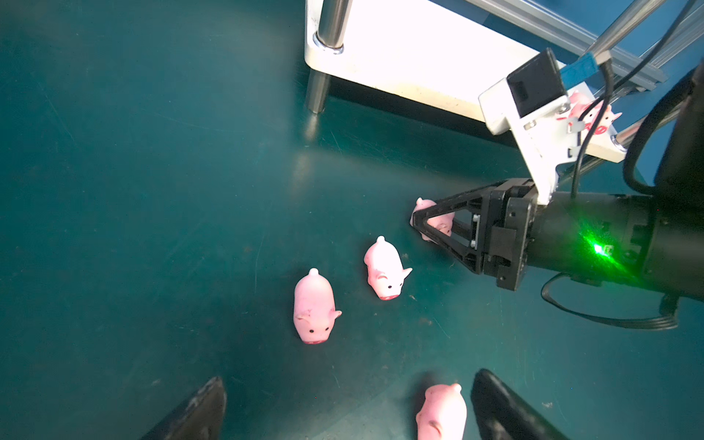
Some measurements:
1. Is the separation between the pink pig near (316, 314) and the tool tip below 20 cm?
Yes.
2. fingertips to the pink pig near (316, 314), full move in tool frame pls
Left by 2.0 cm, down by 3.3 cm, forward by 7.3 cm.
